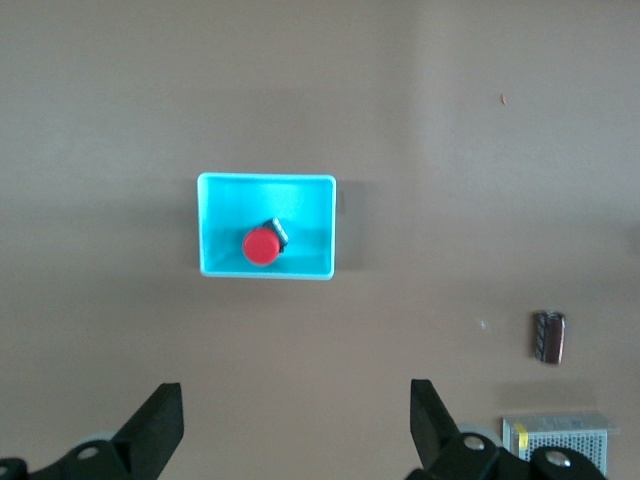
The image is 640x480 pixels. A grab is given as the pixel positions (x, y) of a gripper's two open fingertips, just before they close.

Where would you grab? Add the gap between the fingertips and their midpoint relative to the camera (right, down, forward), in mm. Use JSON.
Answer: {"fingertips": [[525, 335], [565, 339]], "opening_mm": 52, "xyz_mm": [282, 118, 489]}

